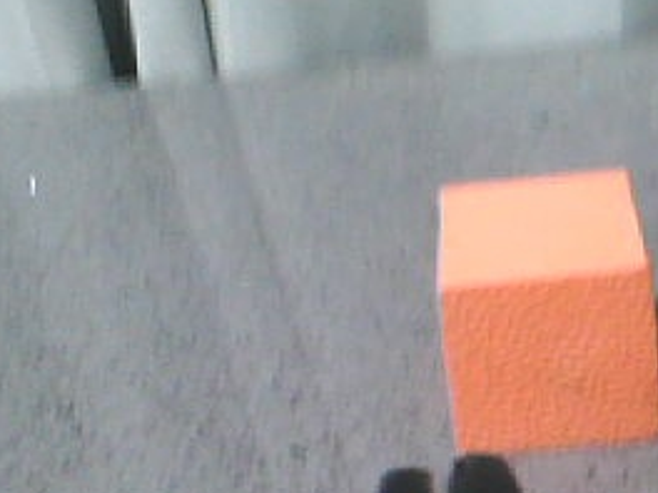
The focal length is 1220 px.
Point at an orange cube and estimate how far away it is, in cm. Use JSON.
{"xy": [544, 275], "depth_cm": 33.1}
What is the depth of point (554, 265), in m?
0.34
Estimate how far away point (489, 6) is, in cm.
68.2
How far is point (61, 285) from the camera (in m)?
0.49
